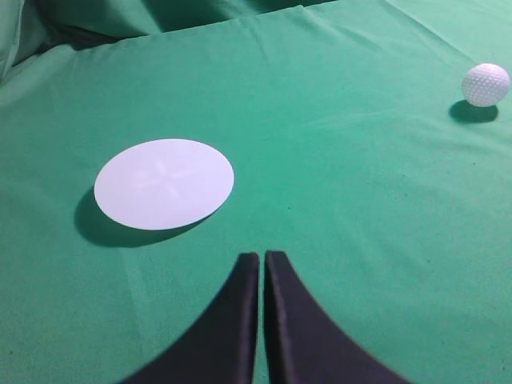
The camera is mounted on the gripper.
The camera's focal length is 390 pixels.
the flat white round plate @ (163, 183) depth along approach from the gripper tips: 8.5in
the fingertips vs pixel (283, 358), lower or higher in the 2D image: higher
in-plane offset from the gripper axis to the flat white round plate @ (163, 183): left by 3.3in, down by 2.1in
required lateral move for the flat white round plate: left
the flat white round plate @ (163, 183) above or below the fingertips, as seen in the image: above
